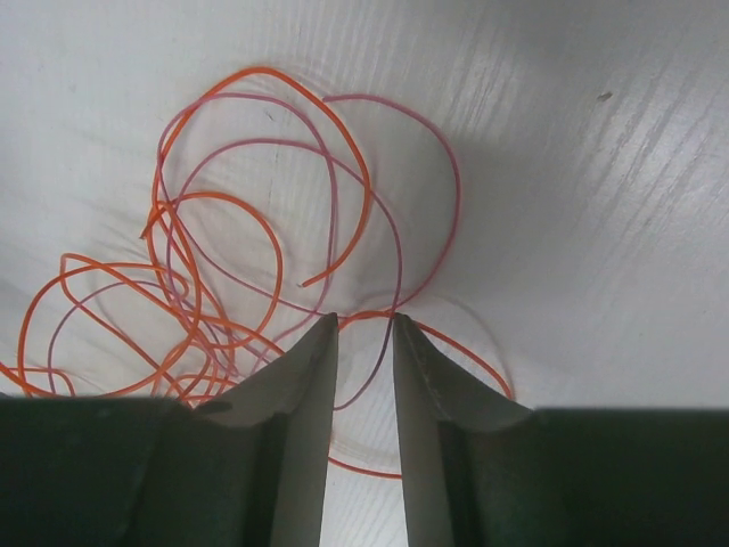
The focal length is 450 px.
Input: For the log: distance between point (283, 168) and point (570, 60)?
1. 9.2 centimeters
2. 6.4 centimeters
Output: 1. 9.2 centimeters
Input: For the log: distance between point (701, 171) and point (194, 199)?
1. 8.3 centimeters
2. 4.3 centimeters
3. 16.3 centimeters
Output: 3. 16.3 centimeters
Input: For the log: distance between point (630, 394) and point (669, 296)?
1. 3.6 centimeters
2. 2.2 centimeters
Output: 1. 3.6 centimeters
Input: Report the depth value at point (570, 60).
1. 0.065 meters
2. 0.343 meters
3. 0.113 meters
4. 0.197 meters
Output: 3. 0.113 meters
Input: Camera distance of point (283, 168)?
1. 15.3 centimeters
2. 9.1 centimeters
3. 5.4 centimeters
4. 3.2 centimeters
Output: 1. 15.3 centimeters
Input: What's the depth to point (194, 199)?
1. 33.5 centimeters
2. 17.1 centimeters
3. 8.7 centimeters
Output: 2. 17.1 centimeters
